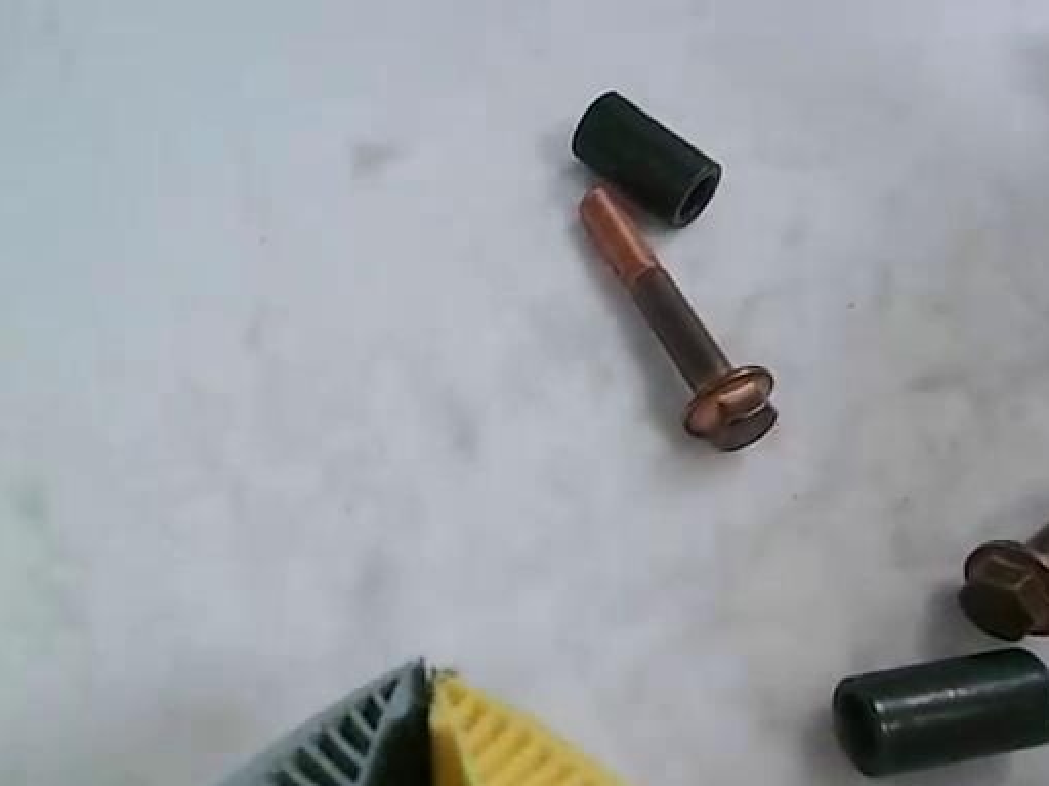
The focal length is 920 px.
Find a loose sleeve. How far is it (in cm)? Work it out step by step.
Location: (648, 156)
Endpoints: (582, 116), (707, 204)
Size in pixels = √((707 − 582)² + (204 − 116)²) = 153 px
Physical size ≈ 4.1 cm
Distance from the camera = focal length × physical size / size in pixels = 920 × 4.1 / 153 = 24.7 cm
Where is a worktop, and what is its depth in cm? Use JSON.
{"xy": [140, 308], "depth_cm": 23.5}
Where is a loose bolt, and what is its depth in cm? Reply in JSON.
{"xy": [675, 316], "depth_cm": 22.1}
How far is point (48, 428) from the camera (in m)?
0.221
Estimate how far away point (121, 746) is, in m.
0.191
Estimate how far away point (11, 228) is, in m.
0.248
